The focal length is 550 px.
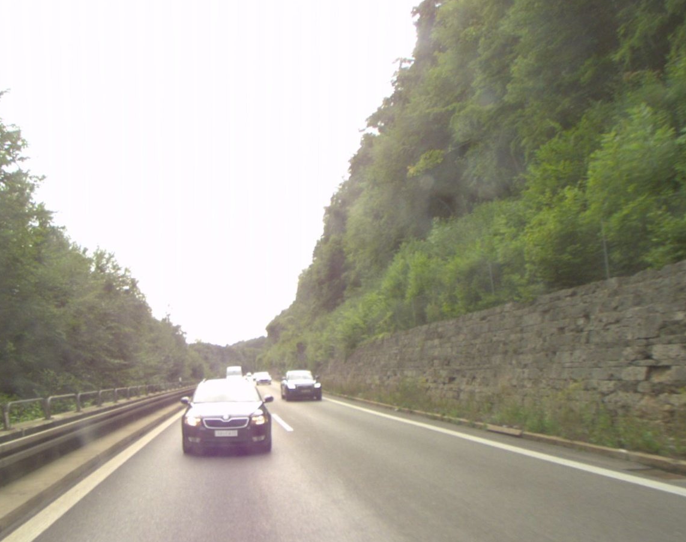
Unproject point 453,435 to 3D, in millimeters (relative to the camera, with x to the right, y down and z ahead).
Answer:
(2536, 3959, 13517)

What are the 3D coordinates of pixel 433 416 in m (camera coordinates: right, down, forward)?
(2.62, 4.46, 17.21)

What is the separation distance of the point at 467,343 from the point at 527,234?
4126 millimetres

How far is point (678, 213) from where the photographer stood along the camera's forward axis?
530 inches

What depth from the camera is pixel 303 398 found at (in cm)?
3052

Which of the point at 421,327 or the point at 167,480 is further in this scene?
the point at 421,327

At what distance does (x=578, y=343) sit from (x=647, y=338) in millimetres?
1958

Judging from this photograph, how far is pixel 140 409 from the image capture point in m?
16.6

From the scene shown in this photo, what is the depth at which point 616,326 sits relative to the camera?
40.2ft

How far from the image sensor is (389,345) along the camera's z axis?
27.8 m

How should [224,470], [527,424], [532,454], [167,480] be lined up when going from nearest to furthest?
[167,480] < [224,470] < [532,454] < [527,424]

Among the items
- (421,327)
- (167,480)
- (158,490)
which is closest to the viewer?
(158,490)

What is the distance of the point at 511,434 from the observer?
1263cm

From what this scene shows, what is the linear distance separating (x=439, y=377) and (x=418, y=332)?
5315 mm

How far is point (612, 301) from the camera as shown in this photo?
12.6 m

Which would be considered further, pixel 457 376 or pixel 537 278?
pixel 457 376

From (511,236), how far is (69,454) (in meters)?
13.9

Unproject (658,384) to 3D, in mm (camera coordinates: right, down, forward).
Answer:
(5234, 2059, 10654)

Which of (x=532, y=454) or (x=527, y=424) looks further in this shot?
(x=527, y=424)

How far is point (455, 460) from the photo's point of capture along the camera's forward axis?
9.82 meters

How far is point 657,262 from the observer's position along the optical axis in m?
12.1

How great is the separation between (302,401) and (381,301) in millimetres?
8001

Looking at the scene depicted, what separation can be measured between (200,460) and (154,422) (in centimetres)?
720
